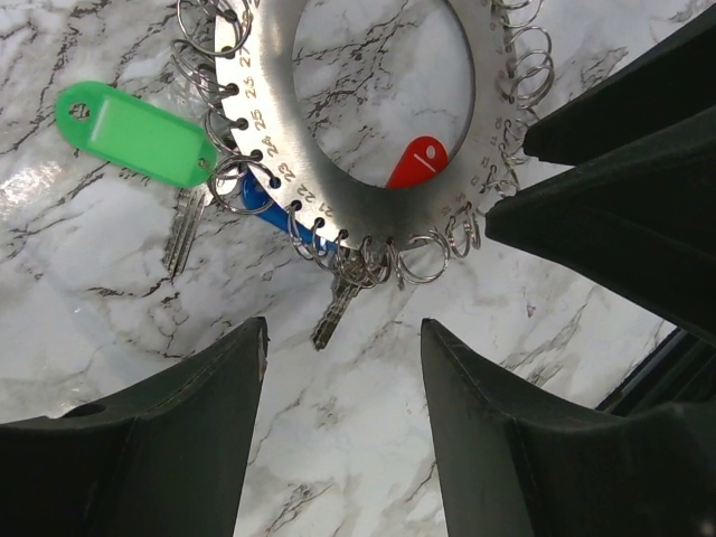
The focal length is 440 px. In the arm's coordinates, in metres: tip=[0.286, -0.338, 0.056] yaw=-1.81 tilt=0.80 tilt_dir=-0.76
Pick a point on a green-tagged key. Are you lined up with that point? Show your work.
Green-tagged key: pixel (105, 122)
Where the gripper would land if it went straight down: (300, 300)
Error right in the image: about -0.065 m
Error up in the image: about 0.068 m
Image right, in the arm's axes = (cos(yaw), sin(yaw)) = (cos(-1.81), sin(-1.81)) = (-0.237, -0.972)
Image up, in the arm's axes = (-sin(yaw), cos(yaw)) = (0.972, -0.237)
Move = error right * image right + error up * image up = -0.065 * (-0.237, -0.972) + 0.068 * (0.972, -0.237) = (0.082, 0.047) m
Target = tip + move = (0.286, -0.338) + (0.082, 0.047) = (0.368, -0.291) m
Distance to move = sqrt(0.082^2 + 0.047^2) = 0.095 m
Lined up (within 0.02 m)? 0.095 >= 0.02, so no
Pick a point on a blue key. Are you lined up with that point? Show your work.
Blue key: pixel (257, 198)
Where the gripper would land if it went straight down: (300, 300)
Error right in the image: about -0.016 m
Error up in the image: about 0.042 m
Image right, in the arm's axes = (cos(yaw), sin(yaw)) = (cos(-1.81), sin(-1.81)) = (-0.237, -0.972)
Image up, in the arm's axes = (-sin(yaw), cos(yaw)) = (0.972, -0.237)
Move = error right * image right + error up * image up = -0.016 * (-0.237, -0.972) + 0.042 * (0.972, -0.237) = (0.045, 0.006) m
Target = tip + move = (0.286, -0.338) + (0.045, 0.006) = (0.331, -0.332) m
Distance to move = sqrt(0.045^2 + 0.006^2) = 0.045 m
Lined up (within 0.02 m)? 0.045 >= 0.02, so no
